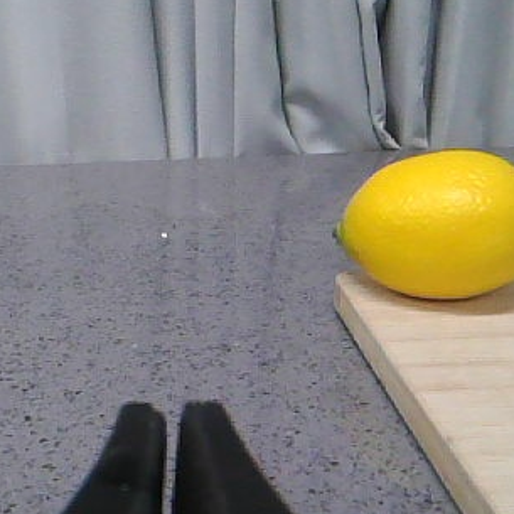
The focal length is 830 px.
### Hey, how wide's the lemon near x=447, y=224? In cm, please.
7.4 cm

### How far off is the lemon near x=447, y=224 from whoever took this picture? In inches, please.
13.6 in

